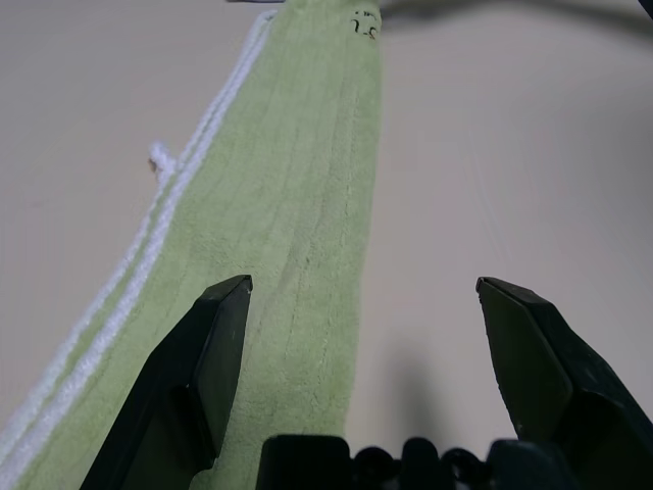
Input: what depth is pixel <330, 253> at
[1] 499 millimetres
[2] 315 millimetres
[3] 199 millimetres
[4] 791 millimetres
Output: 3
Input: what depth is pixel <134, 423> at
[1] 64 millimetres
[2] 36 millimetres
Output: 1
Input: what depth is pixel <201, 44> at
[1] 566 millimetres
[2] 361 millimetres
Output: 2
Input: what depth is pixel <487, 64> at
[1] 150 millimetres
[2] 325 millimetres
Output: 2
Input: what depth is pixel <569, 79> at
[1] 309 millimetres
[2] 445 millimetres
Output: 1
